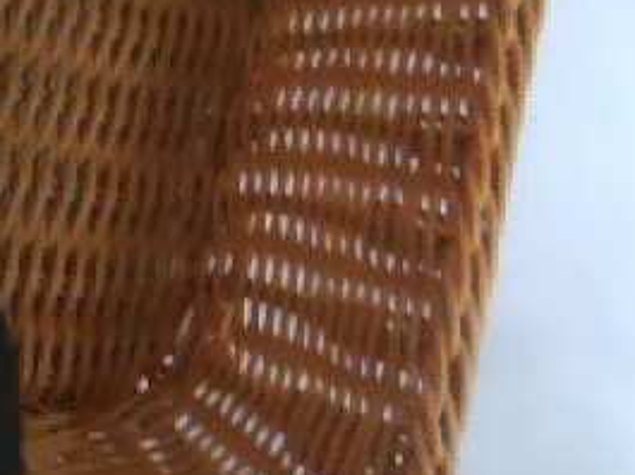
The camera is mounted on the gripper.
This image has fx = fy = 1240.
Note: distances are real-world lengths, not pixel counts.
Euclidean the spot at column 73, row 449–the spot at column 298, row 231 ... 0.07 m
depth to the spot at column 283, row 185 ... 0.32 m
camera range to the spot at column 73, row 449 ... 0.30 m
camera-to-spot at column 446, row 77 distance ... 0.28 m
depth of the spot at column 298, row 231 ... 0.31 m
